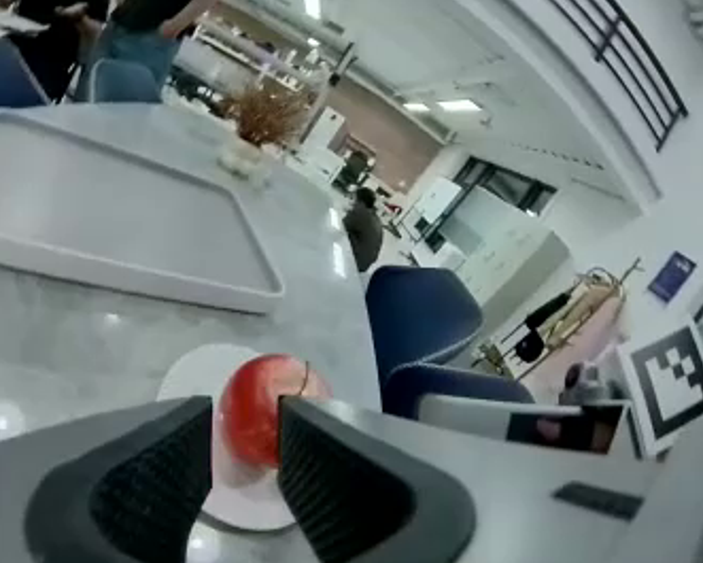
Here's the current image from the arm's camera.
Which is nearer to us in this shot, the surface at <504, 353> or the surface at <230, 224>?

The surface at <230, 224>.

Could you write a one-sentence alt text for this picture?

A tilted wrist-camera view shows a dark two-fingered gripper at a red apple on a white plate, with a tray on the table and a bright, open room behind.

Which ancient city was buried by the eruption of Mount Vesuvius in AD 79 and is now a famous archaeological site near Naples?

Pompeii was buried by the eruption of Mount Vesuvius in AD 79.

Compute the depth of the surface at <153, 315> in camera coordinates. I need it in centimetres.

24.3 cm.

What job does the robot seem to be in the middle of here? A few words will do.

Picking up or placing an apple

Give me the depth of the apple at pixel <255, 406>. I need it in centimetres.

18.9 cm.

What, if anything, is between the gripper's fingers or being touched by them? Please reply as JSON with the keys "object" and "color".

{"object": "apple", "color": "red"}

Distance, the surface at <153, 315> to the apple at pixel <255, 406> (centimetres)?

13.3 cm.

